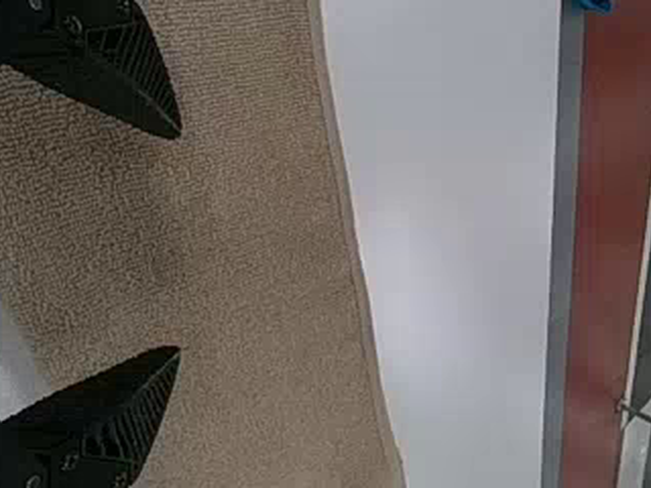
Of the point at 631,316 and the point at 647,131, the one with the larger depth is the point at 631,316.
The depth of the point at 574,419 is 2.56 metres.
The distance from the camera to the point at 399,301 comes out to 0.31 metres.
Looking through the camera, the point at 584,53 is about 1.76 metres away.
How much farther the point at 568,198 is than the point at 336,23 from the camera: 1.71 metres.
